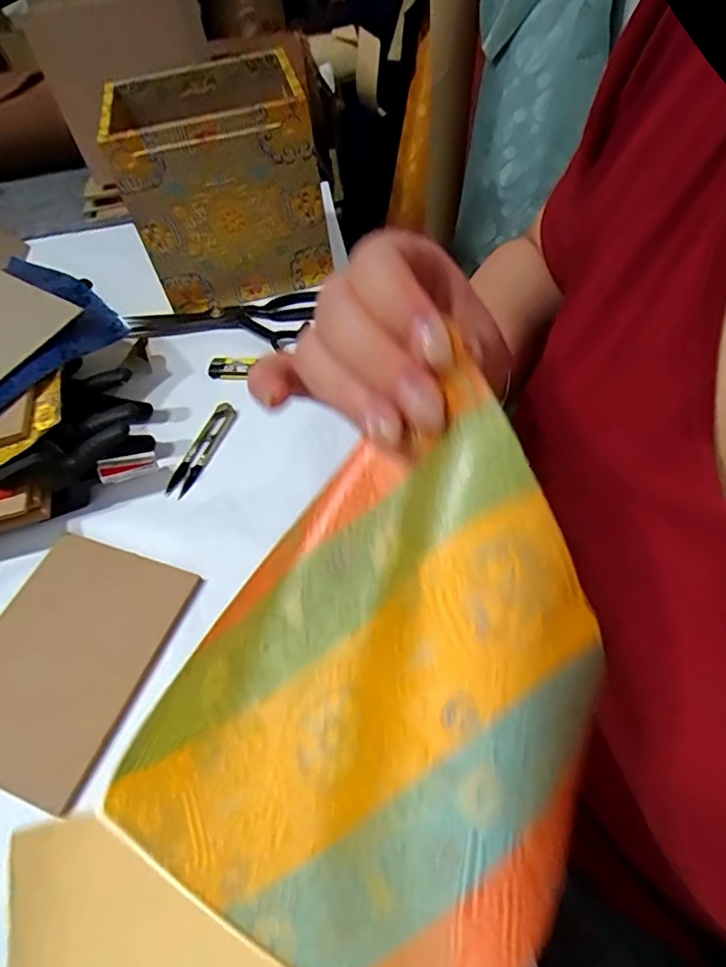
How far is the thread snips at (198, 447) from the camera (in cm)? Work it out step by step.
Endpoints: (229, 403), (169, 495)
Actual size ~ 9.6 cm
Apparent size = sqrt((229 - 169)**2 + (495 - 403)**2) = 110 px
Focal length ~ 550 px
Distance = focal length * actual size / apparent size = 550 * 9.6 / 110 = 48.0 cm
